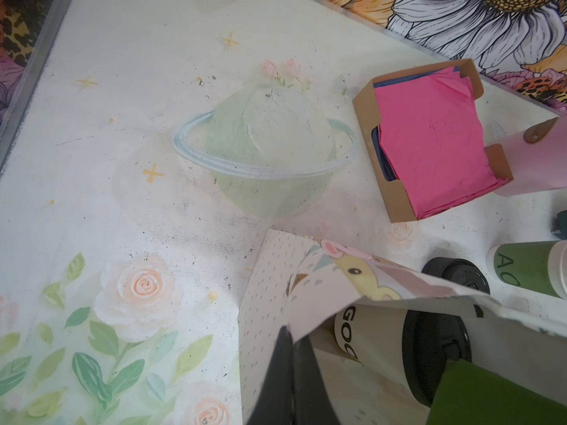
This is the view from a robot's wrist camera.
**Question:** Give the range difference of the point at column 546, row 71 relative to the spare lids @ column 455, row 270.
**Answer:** 88 mm

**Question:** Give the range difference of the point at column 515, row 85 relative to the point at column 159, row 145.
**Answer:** 160 mm

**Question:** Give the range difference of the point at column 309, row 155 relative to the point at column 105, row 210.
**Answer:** 60 mm

